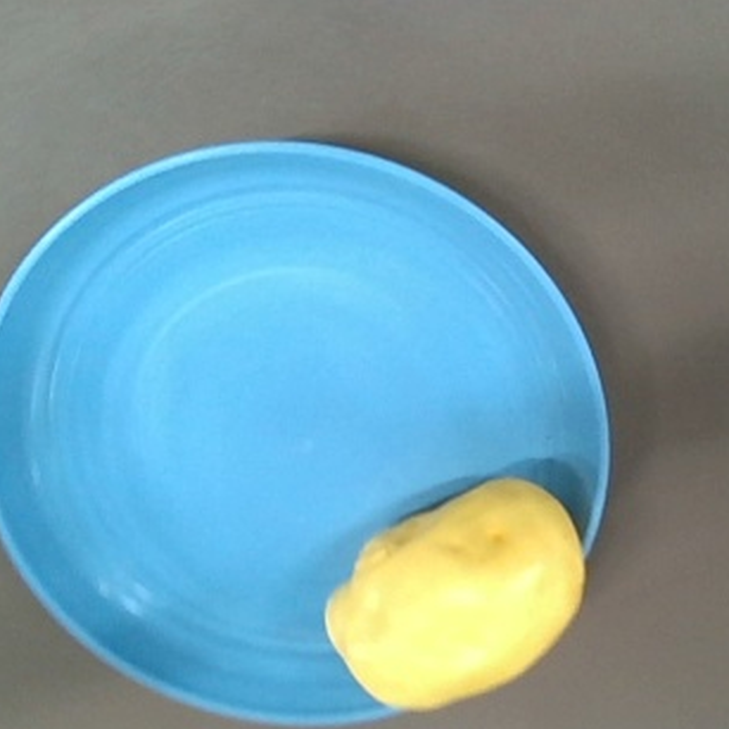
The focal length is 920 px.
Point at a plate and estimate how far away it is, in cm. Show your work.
Position in the image: (200, 411)
Opposite edges: (48, 610), (511, 235)
Size in the image = √((511 - 48)² + (610 - 235)²) = 596 px
Physical size ≈ 19.8 cm
Depth = focal length · physical size / size in the image = 920 · 19.8 / 596 = 30.6 cm
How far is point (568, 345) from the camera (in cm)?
29.5
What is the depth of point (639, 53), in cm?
27.7
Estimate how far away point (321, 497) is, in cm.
32.0
